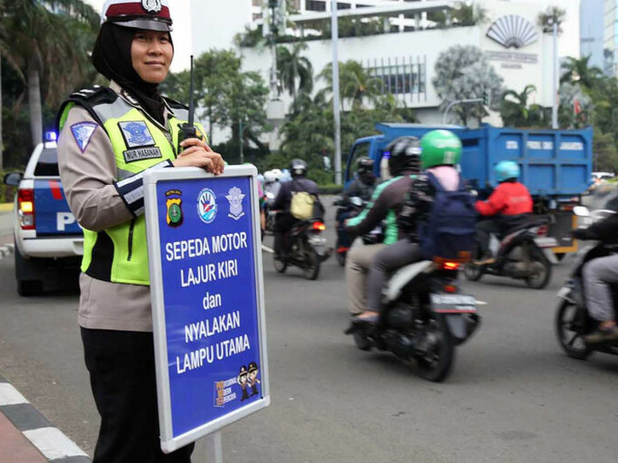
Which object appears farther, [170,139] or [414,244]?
[414,244]

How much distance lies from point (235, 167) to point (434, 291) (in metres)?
3.52

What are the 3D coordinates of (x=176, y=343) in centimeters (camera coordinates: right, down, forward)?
(-39, 33, 261)

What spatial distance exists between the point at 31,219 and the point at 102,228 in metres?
8.03

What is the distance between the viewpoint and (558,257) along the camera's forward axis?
1419cm

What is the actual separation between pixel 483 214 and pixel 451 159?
5551 mm

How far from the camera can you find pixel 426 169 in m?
6.35

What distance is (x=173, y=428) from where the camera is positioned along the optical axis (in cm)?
261

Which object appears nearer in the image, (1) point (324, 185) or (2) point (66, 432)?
(2) point (66, 432)

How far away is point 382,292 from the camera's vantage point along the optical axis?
645 centimetres

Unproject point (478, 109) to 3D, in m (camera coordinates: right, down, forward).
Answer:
(14.94, -10.83, 76.42)

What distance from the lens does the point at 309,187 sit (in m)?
12.6

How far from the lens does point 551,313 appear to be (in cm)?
895

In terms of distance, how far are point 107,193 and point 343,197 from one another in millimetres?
10606

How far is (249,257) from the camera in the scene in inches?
116

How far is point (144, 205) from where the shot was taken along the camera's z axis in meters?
2.51

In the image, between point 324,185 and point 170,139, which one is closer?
point 170,139

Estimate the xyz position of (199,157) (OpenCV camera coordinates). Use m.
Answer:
(-0.32, -0.22, 2.59)

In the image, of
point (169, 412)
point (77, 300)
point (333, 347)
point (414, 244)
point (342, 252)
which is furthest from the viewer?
point (342, 252)

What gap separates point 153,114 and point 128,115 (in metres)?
0.12

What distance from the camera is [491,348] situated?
7.23 metres

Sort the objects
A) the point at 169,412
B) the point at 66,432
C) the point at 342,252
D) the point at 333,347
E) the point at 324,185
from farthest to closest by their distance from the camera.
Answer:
the point at 324,185 > the point at 342,252 > the point at 333,347 > the point at 66,432 > the point at 169,412

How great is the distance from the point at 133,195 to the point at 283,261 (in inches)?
414
